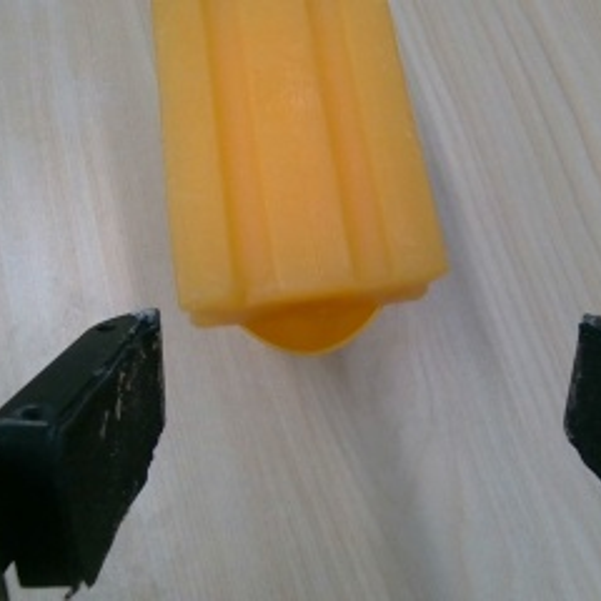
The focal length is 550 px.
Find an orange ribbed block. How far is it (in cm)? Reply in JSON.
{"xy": [304, 224], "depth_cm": 14.6}
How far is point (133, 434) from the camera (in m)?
0.083
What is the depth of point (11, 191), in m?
0.234
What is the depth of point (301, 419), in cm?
21.7
